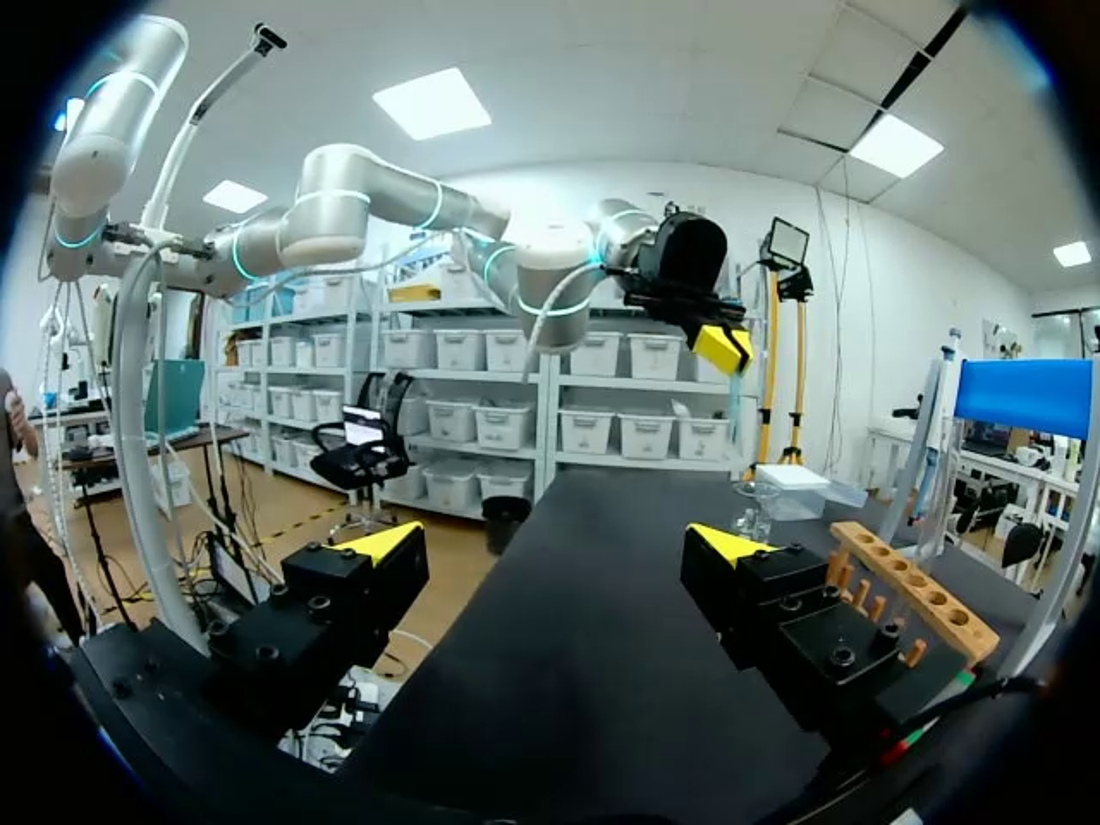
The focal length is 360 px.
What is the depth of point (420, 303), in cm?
206.0
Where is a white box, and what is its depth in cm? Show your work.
Location: (655, 353)
Edges: (631, 356), (678, 356)
Apparent size = 678 − 631 = 47 px
Physical size ≈ 24.9 cm
Distance = focal length × physical size / apparent size = 360 × 24.9 / 47 = 190.7 cm
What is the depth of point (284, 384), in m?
2.579
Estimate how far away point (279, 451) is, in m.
2.459
